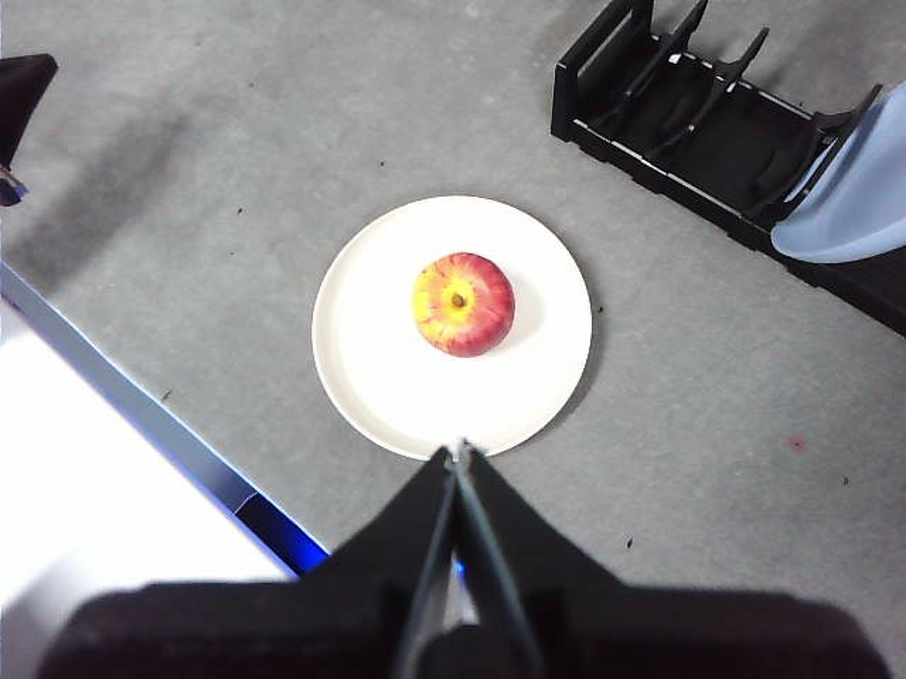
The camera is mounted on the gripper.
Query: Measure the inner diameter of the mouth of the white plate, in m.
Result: approximately 0.184 meters
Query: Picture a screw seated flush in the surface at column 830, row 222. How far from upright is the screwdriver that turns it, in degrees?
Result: approximately 69°
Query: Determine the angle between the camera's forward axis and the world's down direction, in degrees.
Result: approximately 19°
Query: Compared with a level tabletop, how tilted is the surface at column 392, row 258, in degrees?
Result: approximately 18°
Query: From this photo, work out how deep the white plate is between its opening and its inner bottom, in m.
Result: approximately 0.014 meters
